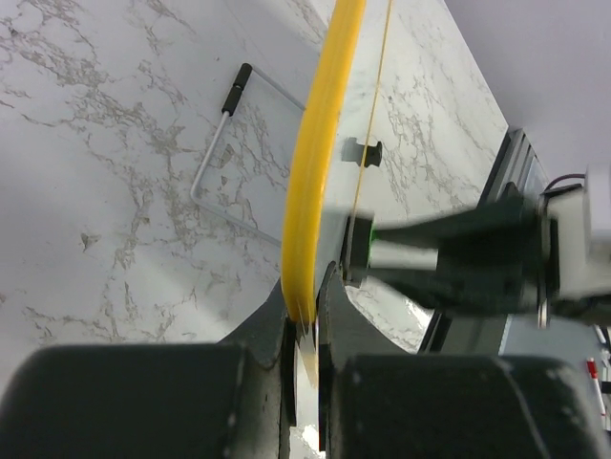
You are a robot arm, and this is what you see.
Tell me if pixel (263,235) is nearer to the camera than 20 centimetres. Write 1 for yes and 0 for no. 0
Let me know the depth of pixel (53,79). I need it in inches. Depth: 9.6 inches.
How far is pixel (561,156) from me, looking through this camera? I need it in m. Estimated at 0.834 metres.
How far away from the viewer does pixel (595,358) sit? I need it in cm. The camera is 81.6 centimetres from pixel (595,358).
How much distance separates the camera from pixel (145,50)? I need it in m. Approximately 0.289 metres.
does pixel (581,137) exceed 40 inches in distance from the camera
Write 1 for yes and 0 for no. 0
